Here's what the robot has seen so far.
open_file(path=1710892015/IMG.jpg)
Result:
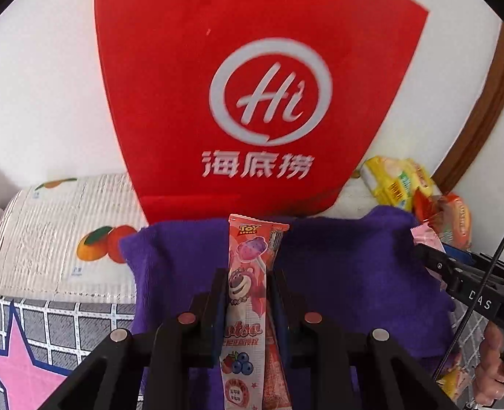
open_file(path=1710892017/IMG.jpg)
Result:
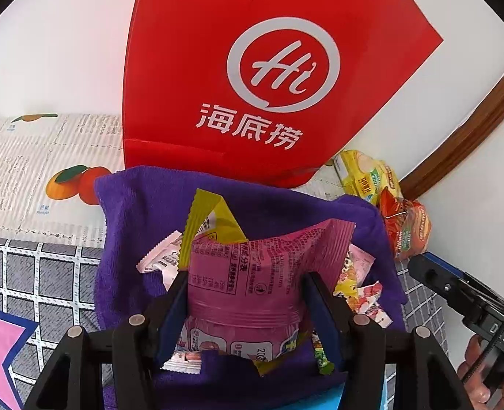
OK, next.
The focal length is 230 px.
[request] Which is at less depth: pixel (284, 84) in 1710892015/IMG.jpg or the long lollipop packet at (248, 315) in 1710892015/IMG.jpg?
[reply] The long lollipop packet at (248, 315) in 1710892015/IMG.jpg
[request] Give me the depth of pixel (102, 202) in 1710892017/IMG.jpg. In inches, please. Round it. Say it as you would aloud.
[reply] Six inches
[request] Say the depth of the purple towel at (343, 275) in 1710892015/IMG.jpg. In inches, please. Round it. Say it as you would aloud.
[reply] Nine inches
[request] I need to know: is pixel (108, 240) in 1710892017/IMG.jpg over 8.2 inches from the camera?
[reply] No
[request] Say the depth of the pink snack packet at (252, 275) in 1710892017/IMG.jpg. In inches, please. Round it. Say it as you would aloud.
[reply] Four inches
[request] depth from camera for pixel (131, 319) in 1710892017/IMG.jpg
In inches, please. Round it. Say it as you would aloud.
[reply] Three inches
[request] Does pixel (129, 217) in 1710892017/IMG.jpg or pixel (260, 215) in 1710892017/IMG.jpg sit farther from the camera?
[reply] Pixel (260, 215) in 1710892017/IMG.jpg
